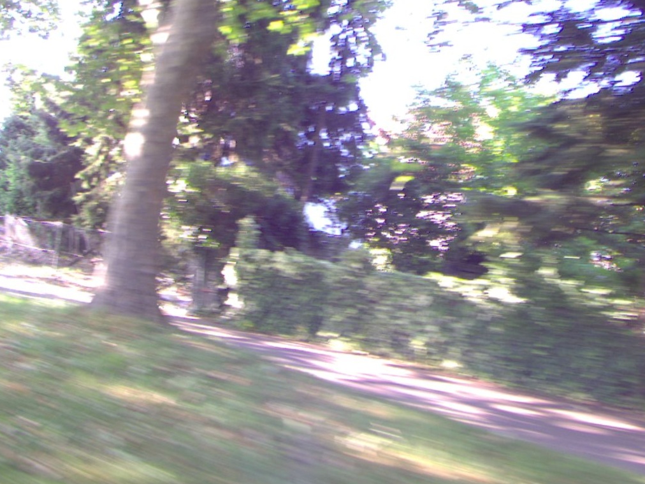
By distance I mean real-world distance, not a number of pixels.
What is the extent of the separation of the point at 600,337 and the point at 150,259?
680 centimetres

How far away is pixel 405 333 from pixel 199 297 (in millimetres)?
5019

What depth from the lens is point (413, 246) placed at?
18.6 metres

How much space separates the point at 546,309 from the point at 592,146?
8.34 feet

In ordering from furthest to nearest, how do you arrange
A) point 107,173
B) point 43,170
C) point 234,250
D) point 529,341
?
point 43,170 → point 107,173 → point 234,250 → point 529,341

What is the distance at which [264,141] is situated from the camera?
52.2ft

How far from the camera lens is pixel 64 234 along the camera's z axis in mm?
25671

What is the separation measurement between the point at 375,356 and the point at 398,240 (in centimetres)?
767

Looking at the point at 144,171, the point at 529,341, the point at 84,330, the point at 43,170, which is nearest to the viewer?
the point at 84,330

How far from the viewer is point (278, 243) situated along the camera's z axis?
47.6 feet

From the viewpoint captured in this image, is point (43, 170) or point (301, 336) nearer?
point (301, 336)

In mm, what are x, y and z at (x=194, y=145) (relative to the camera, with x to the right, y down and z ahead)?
(-3333, -2440, 16778)

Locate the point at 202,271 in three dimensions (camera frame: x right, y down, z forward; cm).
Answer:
(-272, 65, 1455)

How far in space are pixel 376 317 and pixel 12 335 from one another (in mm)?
6712

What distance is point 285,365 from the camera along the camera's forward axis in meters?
8.90

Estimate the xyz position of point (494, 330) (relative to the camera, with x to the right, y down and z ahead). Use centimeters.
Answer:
(292, 144, 1051)

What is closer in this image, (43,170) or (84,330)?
(84,330)

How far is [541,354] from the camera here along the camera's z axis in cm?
1003

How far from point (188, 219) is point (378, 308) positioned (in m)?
4.60

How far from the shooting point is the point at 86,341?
263 inches

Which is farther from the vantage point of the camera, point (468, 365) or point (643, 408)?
point (468, 365)

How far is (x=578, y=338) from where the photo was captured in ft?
31.8

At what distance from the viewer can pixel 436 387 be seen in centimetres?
948
